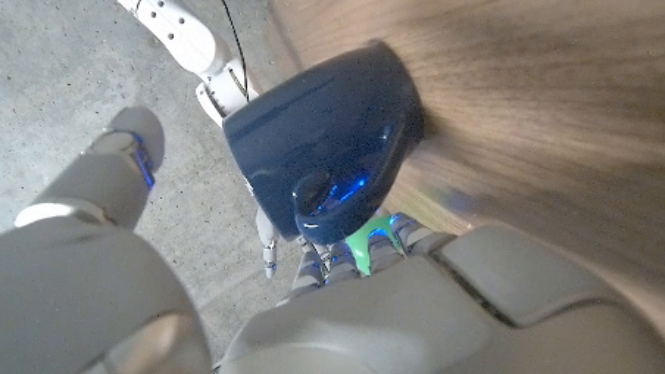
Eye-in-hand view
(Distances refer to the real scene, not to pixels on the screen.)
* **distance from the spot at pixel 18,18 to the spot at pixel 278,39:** 669 mm.
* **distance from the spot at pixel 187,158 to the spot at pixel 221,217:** 193 mm.
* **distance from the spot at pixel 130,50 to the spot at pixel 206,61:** 546 mm.
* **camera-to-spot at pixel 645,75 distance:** 77 mm.
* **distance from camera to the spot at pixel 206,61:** 463 mm.
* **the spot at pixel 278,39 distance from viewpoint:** 643 mm.
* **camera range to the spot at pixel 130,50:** 852 mm.
